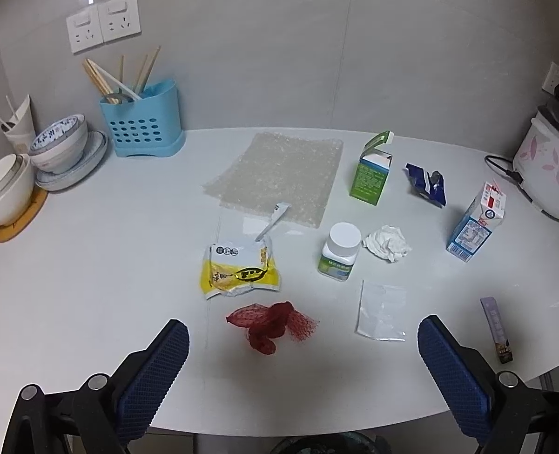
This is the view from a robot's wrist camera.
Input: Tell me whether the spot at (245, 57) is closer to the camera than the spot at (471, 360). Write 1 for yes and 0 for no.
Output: 0
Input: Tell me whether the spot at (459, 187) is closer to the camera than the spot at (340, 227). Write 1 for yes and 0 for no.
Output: 0
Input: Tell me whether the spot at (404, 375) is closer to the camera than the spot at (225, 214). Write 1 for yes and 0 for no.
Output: 1
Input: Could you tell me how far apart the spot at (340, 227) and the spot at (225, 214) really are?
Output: 7.2 in
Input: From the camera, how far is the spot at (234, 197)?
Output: 17.7 in
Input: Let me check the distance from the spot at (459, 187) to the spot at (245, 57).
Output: 19.2 in
